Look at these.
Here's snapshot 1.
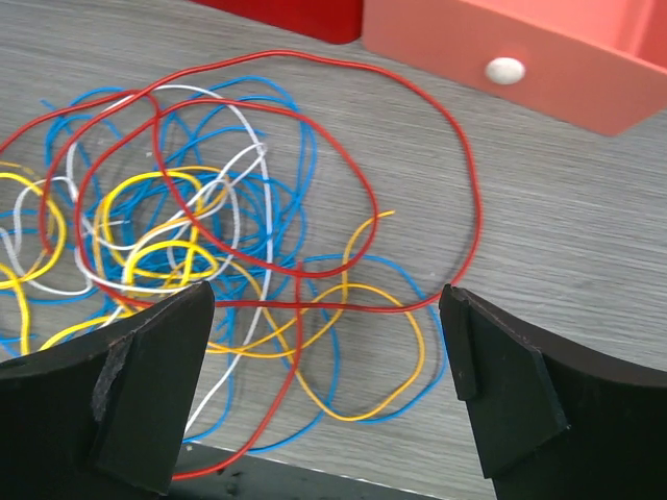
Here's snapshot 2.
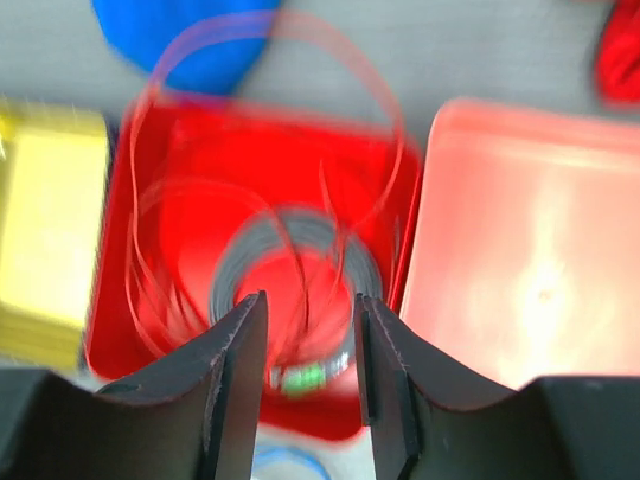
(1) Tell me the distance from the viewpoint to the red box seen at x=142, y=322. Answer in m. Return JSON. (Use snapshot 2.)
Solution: {"result_m": 0.338}
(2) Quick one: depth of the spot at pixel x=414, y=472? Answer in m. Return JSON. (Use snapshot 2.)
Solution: {"result_m": 0.068}
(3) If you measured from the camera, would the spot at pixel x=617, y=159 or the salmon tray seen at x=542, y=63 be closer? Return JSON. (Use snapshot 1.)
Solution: {"result": "salmon tray seen at x=542, y=63"}
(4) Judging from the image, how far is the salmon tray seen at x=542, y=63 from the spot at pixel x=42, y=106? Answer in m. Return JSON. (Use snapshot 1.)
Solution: {"result_m": 0.321}
